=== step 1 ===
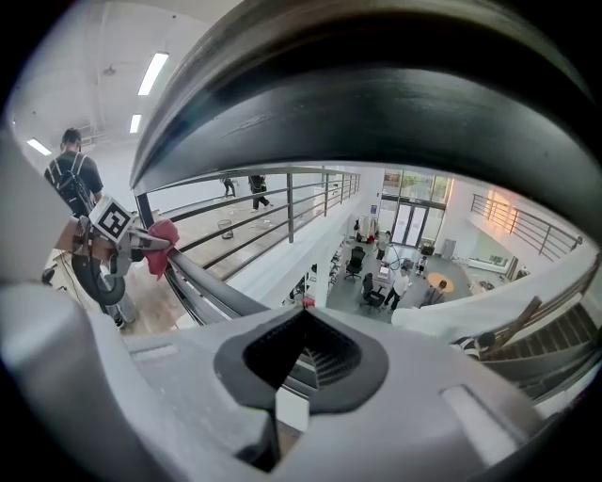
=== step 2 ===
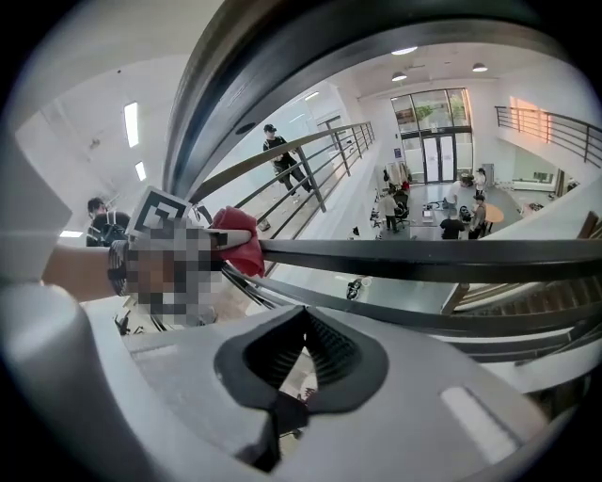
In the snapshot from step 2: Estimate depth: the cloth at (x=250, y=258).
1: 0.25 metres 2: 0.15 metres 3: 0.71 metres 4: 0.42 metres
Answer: 1
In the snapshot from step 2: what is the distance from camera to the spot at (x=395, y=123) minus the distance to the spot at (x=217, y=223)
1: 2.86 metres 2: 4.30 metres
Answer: 2
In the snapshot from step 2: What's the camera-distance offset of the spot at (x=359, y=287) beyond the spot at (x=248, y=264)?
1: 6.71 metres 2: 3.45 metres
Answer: 2
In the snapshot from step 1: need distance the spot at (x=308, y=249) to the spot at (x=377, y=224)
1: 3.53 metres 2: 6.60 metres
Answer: 2
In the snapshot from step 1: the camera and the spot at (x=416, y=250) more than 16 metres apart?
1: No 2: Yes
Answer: 1
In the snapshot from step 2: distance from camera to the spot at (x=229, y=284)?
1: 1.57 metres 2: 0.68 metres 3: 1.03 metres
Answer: 1
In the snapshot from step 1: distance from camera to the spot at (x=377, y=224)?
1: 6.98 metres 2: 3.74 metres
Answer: 1
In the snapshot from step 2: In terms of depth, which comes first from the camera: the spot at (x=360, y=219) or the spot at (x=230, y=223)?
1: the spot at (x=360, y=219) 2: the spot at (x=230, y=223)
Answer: 2
